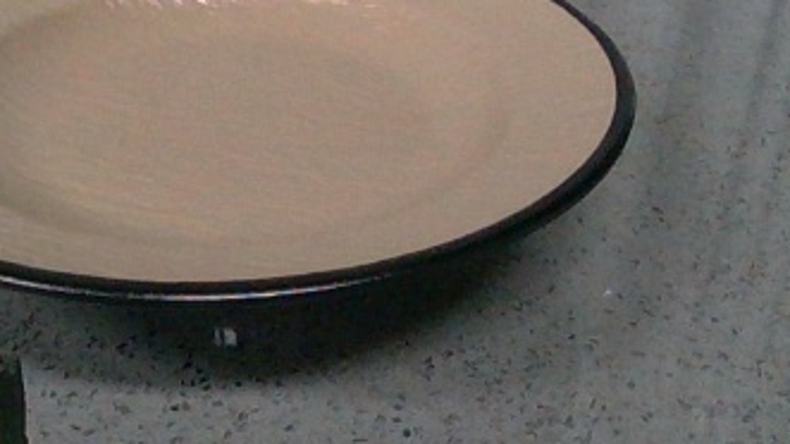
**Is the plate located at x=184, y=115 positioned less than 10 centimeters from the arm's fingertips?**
nope

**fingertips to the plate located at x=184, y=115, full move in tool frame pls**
left: 4.9 centimeters / down: 6.9 centimeters / forward: 19.8 centimeters

